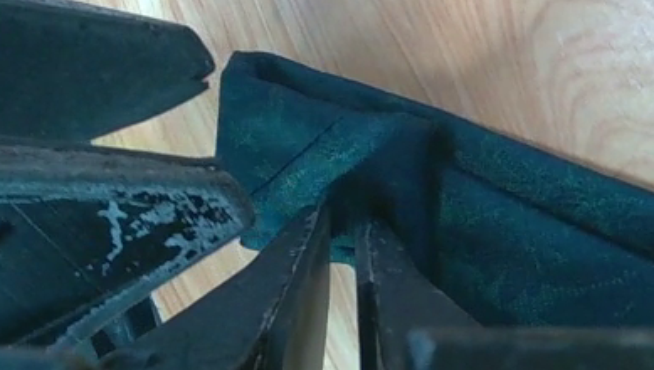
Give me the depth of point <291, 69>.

16.1 cm

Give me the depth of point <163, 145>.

21.7 cm

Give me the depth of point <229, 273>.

20.6 cm

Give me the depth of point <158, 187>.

10.7 cm

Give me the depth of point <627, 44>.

11.2 cm

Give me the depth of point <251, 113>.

15.2 cm

